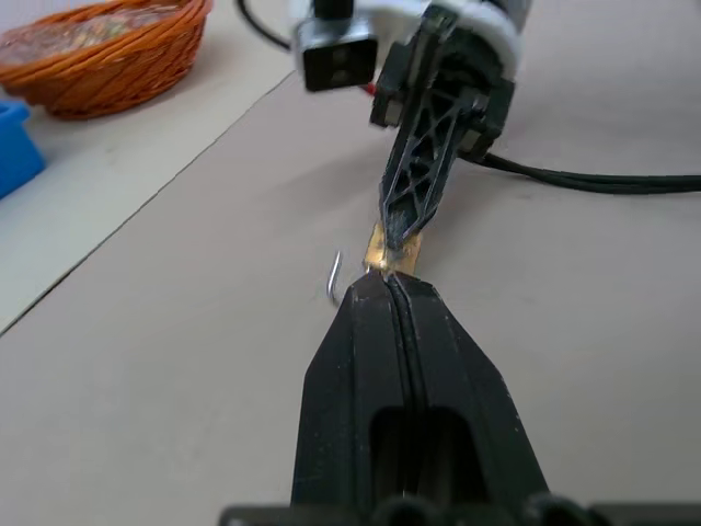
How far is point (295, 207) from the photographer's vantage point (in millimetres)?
285

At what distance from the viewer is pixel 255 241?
0.27 metres

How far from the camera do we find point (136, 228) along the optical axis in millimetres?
301

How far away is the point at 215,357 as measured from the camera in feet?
0.69

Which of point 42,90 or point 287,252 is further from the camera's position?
point 42,90

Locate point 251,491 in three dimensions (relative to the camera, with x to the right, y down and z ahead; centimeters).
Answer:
(-3.8, 8.6, 16.3)

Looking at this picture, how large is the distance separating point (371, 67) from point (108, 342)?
197 mm

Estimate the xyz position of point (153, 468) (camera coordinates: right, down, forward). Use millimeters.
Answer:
(-80, 84, 175)

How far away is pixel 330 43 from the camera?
19.1cm

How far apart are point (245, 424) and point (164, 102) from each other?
0.39m

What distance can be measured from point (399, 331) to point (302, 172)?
0.841 feet

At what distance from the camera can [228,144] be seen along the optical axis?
361 millimetres

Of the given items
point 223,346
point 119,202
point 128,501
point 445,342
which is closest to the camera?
point 445,342

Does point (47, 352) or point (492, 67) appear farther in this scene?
point (47, 352)

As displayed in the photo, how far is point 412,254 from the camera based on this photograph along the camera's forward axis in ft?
0.59

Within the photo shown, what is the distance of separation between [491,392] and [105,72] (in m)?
0.48

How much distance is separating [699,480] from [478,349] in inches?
5.21

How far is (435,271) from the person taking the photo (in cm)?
22.0

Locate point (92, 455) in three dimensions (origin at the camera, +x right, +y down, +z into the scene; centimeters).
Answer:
(-11.1, 8.2, 18.4)

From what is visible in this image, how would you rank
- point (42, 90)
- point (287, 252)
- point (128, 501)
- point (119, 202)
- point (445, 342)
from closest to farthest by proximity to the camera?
point (445, 342)
point (128, 501)
point (287, 252)
point (119, 202)
point (42, 90)

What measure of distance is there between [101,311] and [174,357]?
2.70 inches

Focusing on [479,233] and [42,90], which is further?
[42,90]

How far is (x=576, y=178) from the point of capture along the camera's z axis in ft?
0.80
